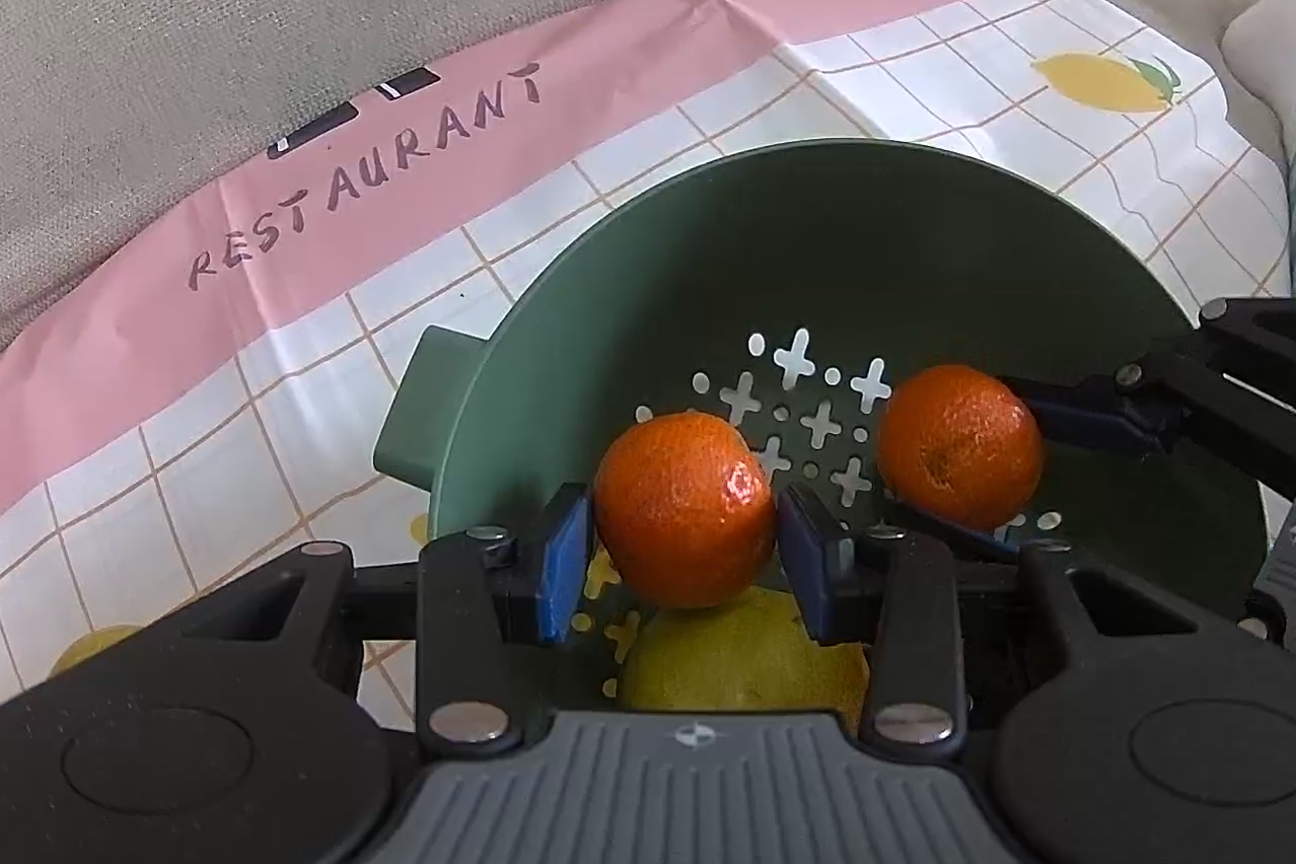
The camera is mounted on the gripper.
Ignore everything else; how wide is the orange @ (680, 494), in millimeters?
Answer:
34
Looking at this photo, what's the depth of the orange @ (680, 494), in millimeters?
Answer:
135
